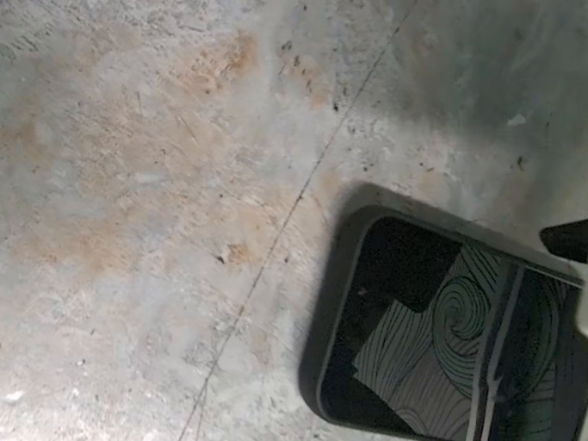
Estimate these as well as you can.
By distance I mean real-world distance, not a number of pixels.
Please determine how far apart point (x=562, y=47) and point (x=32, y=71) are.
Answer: 23.3 centimetres.
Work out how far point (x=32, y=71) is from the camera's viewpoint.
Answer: 15.1 centimetres.
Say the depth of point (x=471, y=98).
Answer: 26.3 centimetres.
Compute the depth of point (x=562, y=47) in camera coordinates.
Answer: 29.2 centimetres.
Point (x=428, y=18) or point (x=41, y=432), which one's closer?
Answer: Point (x=41, y=432).
